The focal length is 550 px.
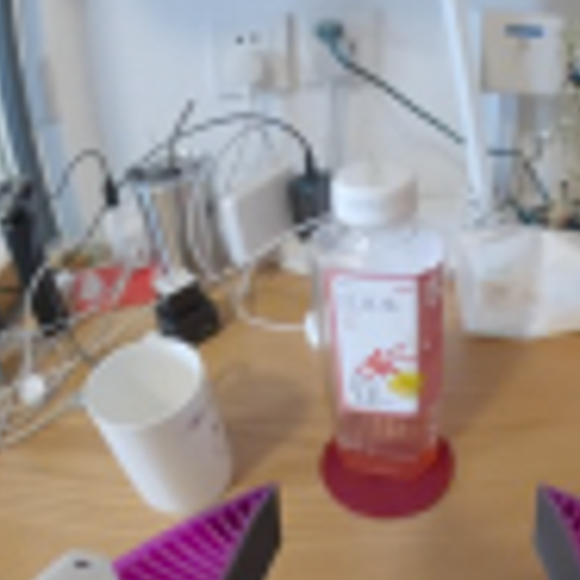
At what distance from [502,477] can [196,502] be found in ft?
0.64

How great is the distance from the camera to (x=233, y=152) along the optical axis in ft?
1.90

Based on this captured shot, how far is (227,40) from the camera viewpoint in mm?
523

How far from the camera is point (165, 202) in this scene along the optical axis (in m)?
0.47

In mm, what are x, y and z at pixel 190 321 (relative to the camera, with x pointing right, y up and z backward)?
(-86, -26, -461)

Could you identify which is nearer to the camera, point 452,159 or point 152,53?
point 152,53

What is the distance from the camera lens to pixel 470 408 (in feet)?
1.20

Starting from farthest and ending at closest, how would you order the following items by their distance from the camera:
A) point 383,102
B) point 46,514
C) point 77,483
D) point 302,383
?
1. point 383,102
2. point 302,383
3. point 77,483
4. point 46,514

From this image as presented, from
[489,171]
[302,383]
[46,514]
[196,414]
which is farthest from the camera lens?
[489,171]

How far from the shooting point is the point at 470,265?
41.4 centimetres

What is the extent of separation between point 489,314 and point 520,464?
131 mm

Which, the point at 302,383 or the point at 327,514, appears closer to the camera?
the point at 327,514

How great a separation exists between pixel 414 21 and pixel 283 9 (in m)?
0.13

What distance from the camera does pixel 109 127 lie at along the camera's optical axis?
1.938ft

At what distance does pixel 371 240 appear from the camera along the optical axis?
0.807ft

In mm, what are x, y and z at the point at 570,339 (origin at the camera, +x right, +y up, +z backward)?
(227, -42, -404)

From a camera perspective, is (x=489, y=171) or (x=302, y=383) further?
(x=489, y=171)

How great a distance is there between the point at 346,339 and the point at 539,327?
221mm

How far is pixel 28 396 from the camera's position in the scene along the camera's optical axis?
0.43m

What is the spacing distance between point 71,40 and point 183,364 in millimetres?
426

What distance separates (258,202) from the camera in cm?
49.8

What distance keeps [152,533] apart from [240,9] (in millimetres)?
476

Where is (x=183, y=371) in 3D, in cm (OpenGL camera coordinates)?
(-6.8, -5.0, -33.5)
